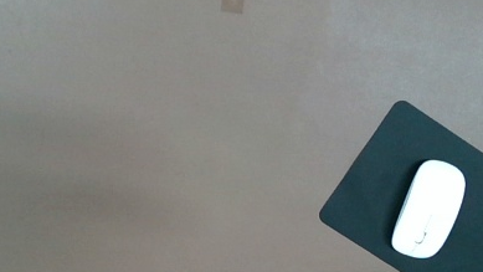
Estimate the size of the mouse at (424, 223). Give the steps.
True size ~ 11.0 cm
Opposite edges: (412, 256), (447, 163)
Size in pixels = sqrt((447 - 412)**2 + (256 - 163)**2) = 99 px
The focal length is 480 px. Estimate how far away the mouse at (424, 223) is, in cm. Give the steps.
Distance = focal length * true size / size in pixels = 480 * 11.0 / 99 = 53.3 cm
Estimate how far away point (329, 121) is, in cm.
53.3
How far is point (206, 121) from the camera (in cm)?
53.7
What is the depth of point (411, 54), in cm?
51.9
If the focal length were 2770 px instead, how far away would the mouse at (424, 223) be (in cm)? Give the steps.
Distance = focal length * true size / size in pixels = 2770 * 11.0 / 99 = 307.8 cm
